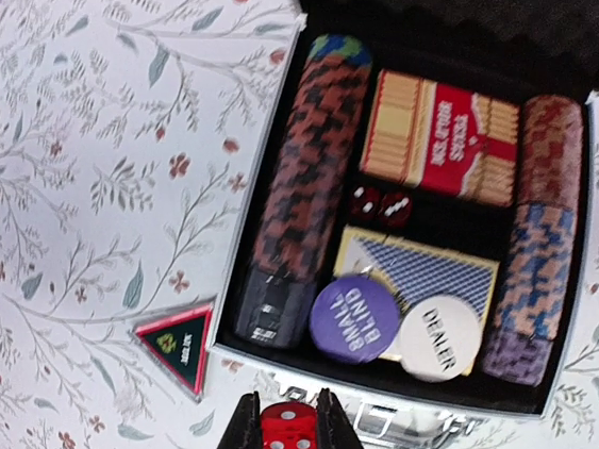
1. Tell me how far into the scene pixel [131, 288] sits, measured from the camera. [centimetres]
Depth: 23.1 centimetres.
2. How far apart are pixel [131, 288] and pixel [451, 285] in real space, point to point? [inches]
That's roughly 8.0 inches.
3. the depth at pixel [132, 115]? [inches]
9.8 inches or so.
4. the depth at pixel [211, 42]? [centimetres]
Close to 24.9 centimetres.
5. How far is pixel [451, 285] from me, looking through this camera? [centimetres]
Approximately 18.1 centimetres.
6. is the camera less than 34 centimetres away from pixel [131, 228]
yes
